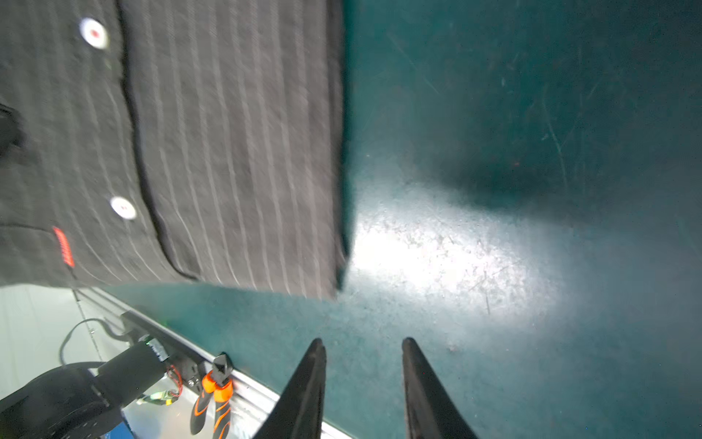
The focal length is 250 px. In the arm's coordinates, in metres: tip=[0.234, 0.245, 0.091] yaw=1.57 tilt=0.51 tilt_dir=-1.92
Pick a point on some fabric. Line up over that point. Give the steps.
Fabric: at (191, 121)
Where the gripper would land: (408, 259)
Error right in the picture ≈ -0.124 m
Error up in the picture ≈ 0.082 m
Picture right, in the arm's axes = (cos(yaw), sin(yaw)) = (cos(1.57), sin(1.57)) = (0.001, 1.000)
Picture up, in the arm's axes = (-sin(yaw), cos(yaw)) = (-1.000, 0.001)
Move = error right × picture right + error up × picture up = -0.124 × (0.001, 1.000) + 0.082 × (-1.000, 0.001) = (-0.082, -0.124) m
Goal = tip + move = (0.234, 0.245) + (-0.082, -0.124) = (0.152, 0.121) m
Length of the move = √((-0.082)² + (-0.124)²) = 0.149 m
Lined up before the move (within 0.02 m)? 0.149 ≥ 0.02, so no
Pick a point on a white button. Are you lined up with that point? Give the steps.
White button: at (125, 209)
Where the gripper would land: (408, 259)
Error right in the picture ≈ -0.190 m
Error up in the picture ≈ 0.025 m
Picture right, in the arm's axes = (cos(yaw), sin(yaw)) = (cos(1.57), sin(1.57)) = (0.001, 1.000)
Picture up, in the arm's axes = (-sin(yaw), cos(yaw)) = (-1.000, 0.001)
Move = error right × picture right + error up × picture up = -0.190 × (0.001, 1.000) + 0.025 × (-1.000, 0.001) = (-0.025, -0.190) m
Goal = tip + move = (0.234, 0.245) + (-0.025, -0.190) = (0.209, 0.055) m
Length of the move = √((-0.025)² + (-0.190)²) = 0.192 m
Lined up (within 0.02 m)? 0.192 ≥ 0.02, so no
